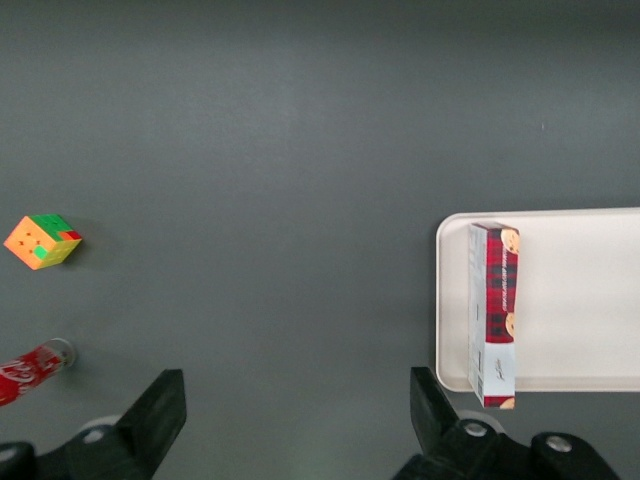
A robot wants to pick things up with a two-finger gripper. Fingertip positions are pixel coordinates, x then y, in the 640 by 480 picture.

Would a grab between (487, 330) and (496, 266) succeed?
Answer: No

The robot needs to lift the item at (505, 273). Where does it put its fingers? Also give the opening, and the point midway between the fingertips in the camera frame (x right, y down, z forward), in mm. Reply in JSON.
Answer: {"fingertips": [[458, 323], [523, 310]], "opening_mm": 85, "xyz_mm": [221, 95, 510]}

